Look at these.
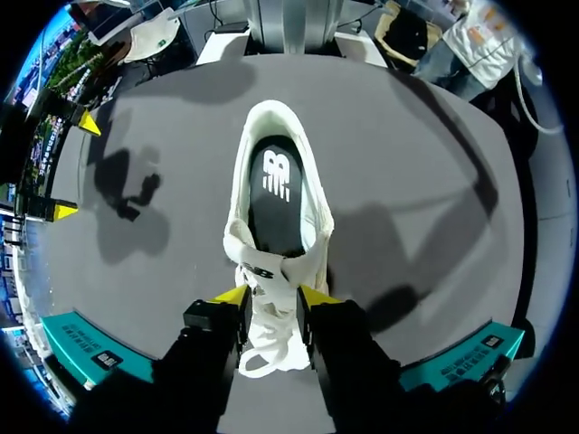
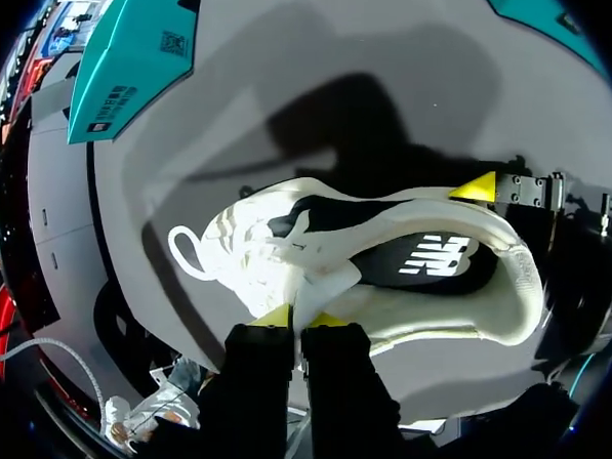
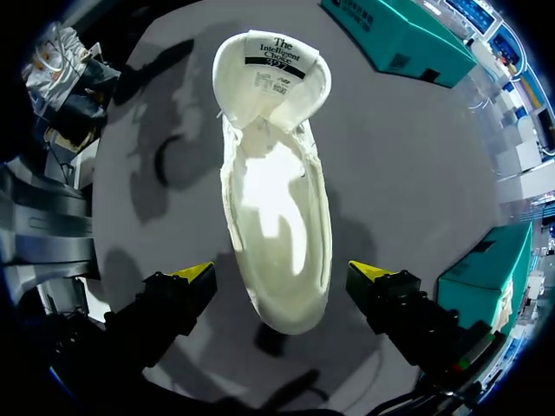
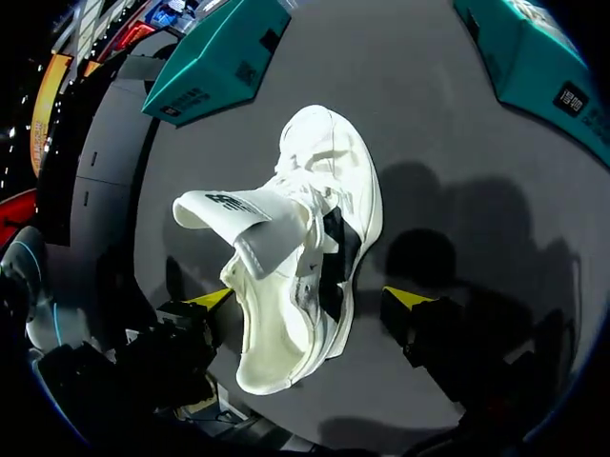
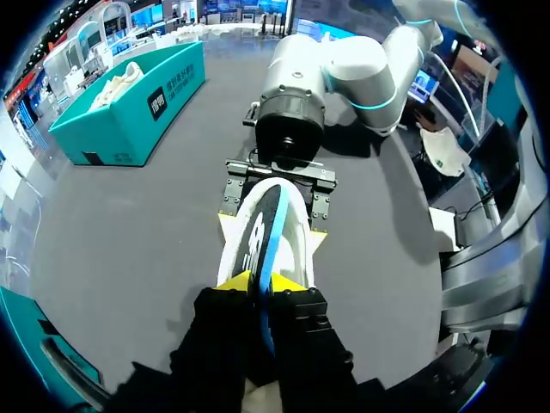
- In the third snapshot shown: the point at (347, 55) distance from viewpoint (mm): 268
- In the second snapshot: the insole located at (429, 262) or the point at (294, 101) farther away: point at (294, 101)
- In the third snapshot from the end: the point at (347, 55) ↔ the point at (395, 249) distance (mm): 362
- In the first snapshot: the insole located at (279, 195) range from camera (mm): 214
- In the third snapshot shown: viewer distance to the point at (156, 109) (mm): 248
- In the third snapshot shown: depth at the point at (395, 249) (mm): 216
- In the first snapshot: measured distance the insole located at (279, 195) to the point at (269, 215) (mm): 25
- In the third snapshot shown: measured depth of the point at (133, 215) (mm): 220
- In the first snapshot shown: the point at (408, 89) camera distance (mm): 279
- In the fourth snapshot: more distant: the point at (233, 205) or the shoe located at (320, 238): shoe located at (320, 238)
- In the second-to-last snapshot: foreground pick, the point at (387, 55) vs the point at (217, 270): point at (387, 55)
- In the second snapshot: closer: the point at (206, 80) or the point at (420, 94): point at (420, 94)
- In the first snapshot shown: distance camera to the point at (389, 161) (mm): 258
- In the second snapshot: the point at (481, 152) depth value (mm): 133
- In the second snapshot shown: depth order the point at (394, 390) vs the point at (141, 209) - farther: point at (141, 209)
